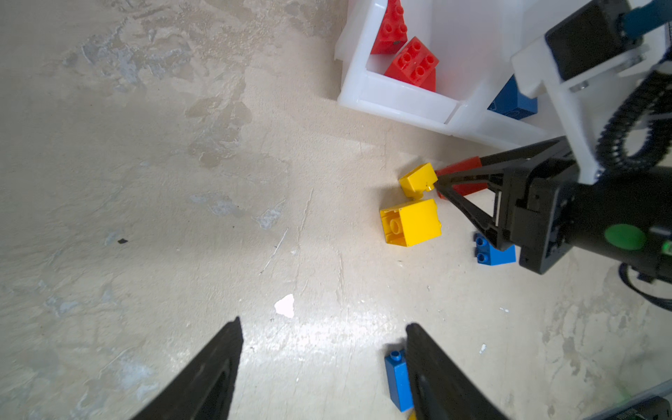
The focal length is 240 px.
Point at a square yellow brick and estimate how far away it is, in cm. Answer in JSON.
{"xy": [411, 225], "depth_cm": 20.2}
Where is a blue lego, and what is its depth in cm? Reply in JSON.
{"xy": [395, 361], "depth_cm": 21.4}
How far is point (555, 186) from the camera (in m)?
0.139
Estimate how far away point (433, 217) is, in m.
0.209
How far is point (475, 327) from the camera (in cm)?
25.7
